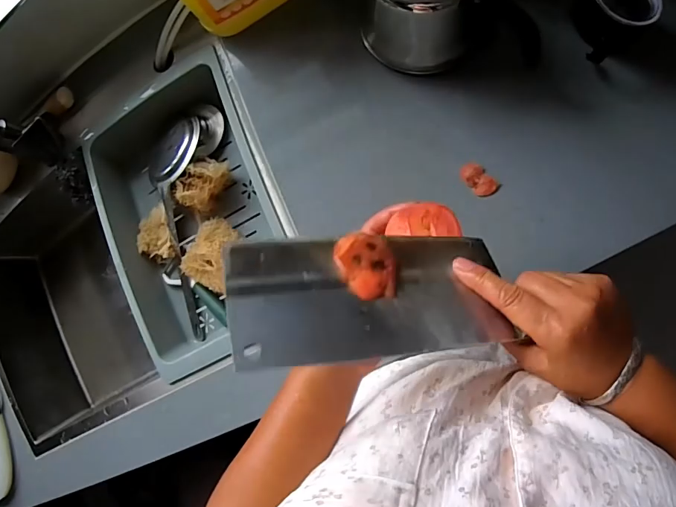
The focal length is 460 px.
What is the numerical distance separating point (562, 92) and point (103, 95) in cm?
67.1

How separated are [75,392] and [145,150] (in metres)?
0.485

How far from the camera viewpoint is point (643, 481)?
0.191 m

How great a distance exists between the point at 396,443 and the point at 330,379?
0.142 meters

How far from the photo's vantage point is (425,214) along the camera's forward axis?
368mm

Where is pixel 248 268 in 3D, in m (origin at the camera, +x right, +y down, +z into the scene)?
(-0.055, 0.008, 0.277)

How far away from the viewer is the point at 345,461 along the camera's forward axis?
0.777 feet

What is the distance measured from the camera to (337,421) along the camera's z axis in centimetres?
37.3

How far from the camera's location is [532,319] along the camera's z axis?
0.885 feet

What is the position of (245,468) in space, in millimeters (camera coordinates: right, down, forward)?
(-85, 175, 351)

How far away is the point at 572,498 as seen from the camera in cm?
19.2

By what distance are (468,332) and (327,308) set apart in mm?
91

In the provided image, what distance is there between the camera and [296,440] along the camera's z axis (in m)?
0.355

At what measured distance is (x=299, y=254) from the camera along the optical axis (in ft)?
0.952

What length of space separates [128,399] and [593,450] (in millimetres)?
598

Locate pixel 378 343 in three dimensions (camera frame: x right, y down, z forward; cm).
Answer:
(2.3, 5.3, 26.5)

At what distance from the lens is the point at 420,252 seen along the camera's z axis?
317 millimetres
